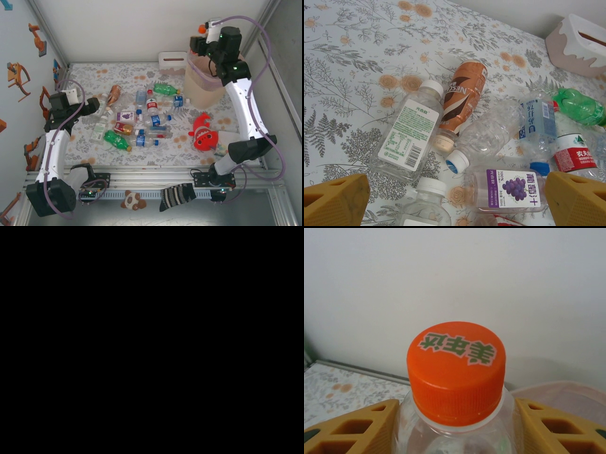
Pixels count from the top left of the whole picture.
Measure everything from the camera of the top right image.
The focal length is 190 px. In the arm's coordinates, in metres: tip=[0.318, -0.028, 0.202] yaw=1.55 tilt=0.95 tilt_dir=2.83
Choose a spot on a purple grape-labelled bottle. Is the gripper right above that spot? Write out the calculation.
Purple grape-labelled bottle: at (512, 188)
Where the gripper would land: (405, 195)
Error right in the image ~ 0.153 m
Error up in the image ~ 0.009 m
Image right, in the arm's axes = (cos(yaw), sin(yaw)) = (cos(1.55), sin(1.55)) = (0.021, 1.000)
Image up, in the arm's axes = (-sin(yaw), cos(yaw)) = (-1.000, 0.021)
Move = error right * image right + error up * image up = 0.153 * (0.021, 1.000) + 0.009 * (-1.000, 0.021) = (-0.006, 0.153) m
Goal = tip + move = (0.318, -0.028) + (-0.006, 0.153) = (0.312, 0.125) m
Length of the move = sqrt((-0.006)**2 + 0.153**2) = 0.153 m
Lined up (within 0.02 m)? 0.153 >= 0.02, so no
